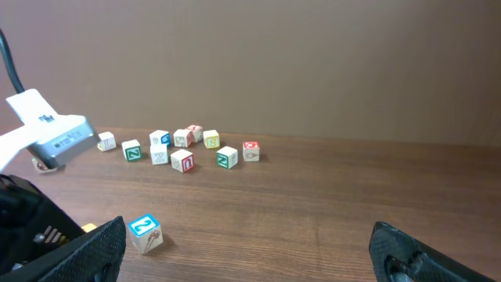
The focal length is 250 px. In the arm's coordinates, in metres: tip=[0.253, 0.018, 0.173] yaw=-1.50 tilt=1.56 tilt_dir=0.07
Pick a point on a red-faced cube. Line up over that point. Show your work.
Red-faced cube: pixel (251, 145)
Where the gripper would land: below the picture
Gap right in the picture ≈ 0.009 m
Gap up in the picture ≈ 0.389 m
Picture right, in the arm's axes = (cos(yaw), sin(yaw)) = (cos(-1.50), sin(-1.50)) = (0.071, -0.997)
Picture up, in the arm's axes = (-sin(yaw), cos(yaw)) = (0.997, 0.071)
Move = gap right × picture right + gap up × picture up = 0.009 × (0.071, -0.997) + 0.389 × (0.997, 0.071) = (0.388, 0.019) m
Target = tip + move = (0.253, 0.018) + (0.388, 0.019) = (0.641, 0.037) m
Length of the move = √(0.388² + 0.019²) = 0.388 m
Lined up already (within 0.02 m)? 0.388 ≥ 0.02, so no
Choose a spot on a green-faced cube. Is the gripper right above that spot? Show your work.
Green-faced cube: pixel (227, 156)
Where the gripper would land: below the picture
Gap right in the picture ≈ -0.037 m
Gap up in the picture ≈ 0.349 m
Picture right, in the arm's axes = (cos(yaw), sin(yaw)) = (cos(-1.50), sin(-1.50)) = (0.071, -0.997)
Picture up, in the arm's axes = (-sin(yaw), cos(yaw)) = (0.997, 0.071)
Move = gap right × picture right + gap up × picture up = -0.037 × (0.071, -0.997) + 0.349 × (0.997, 0.071) = (0.345, 0.062) m
Target = tip + move = (0.253, 0.018) + (0.345, 0.062) = (0.598, 0.080) m
Length of the move = √(0.345² + 0.062²) = 0.351 m
Lined up (within 0.02 m)? 0.351 ≥ 0.02, so no
